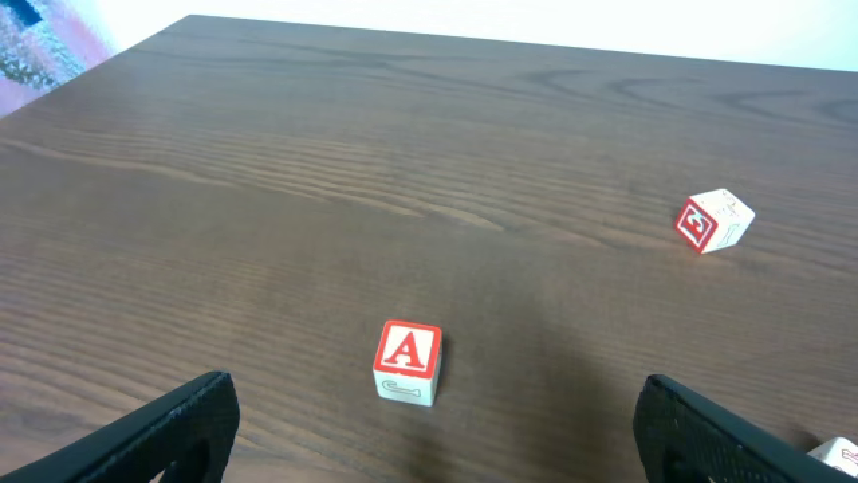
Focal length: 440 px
Q1. my fingertips and the block at (406,368): how far apart?
A1. approximately 121 mm

